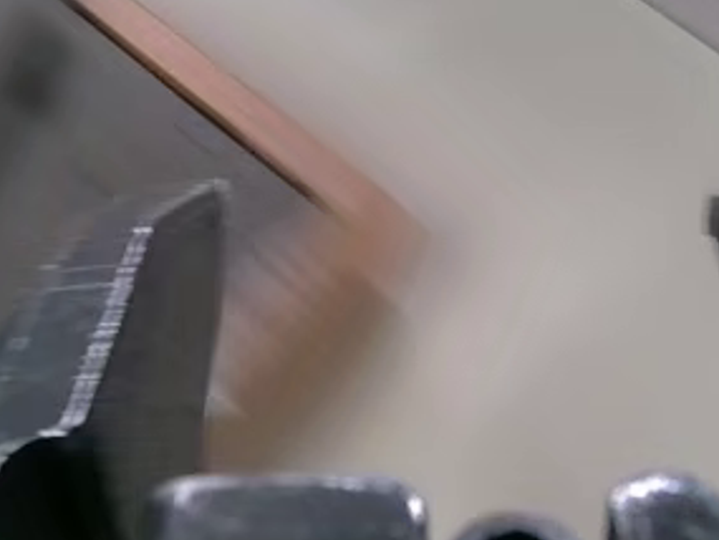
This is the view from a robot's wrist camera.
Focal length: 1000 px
What's the depth of the spot at (543, 293) in this frame (centimeters)? Format: JSON
=> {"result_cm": 18.2}
What's the depth of the spot at (31, 372) in this frame (centimeters)? Format: JSON
=> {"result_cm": 6.6}
What's the depth of the spot at (172, 147) in this frame (centimeters)? Format: JSON
=> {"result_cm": 18.6}
